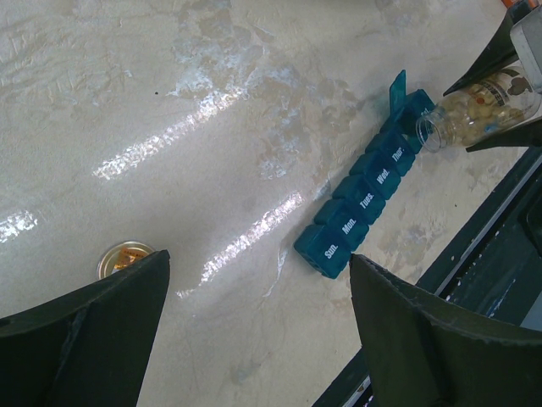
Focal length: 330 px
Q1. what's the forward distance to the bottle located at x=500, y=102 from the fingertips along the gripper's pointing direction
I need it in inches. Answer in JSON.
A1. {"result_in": 6.4}

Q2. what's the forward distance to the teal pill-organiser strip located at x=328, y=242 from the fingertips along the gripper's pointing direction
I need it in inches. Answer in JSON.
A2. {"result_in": 2.8}

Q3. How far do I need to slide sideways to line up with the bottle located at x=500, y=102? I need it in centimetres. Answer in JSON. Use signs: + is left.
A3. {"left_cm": -19.4}

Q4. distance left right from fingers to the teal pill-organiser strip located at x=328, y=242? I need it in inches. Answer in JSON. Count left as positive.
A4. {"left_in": -1.9}

